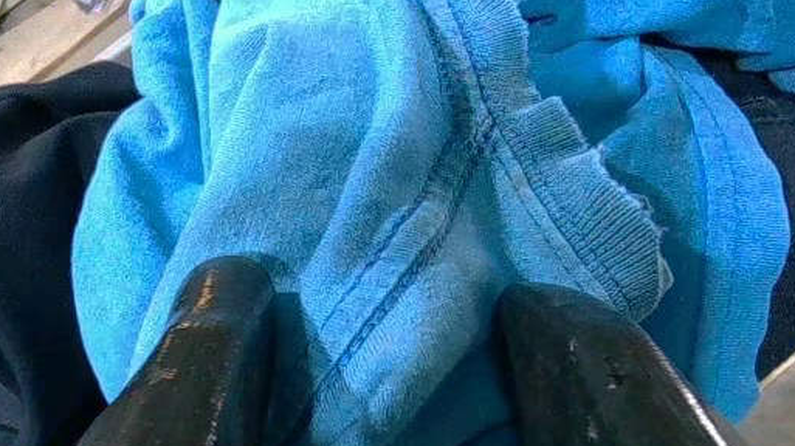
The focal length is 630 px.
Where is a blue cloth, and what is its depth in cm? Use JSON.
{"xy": [361, 56], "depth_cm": 11.4}
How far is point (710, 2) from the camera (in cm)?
13.3
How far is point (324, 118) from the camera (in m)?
0.106
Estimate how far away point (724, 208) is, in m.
0.126
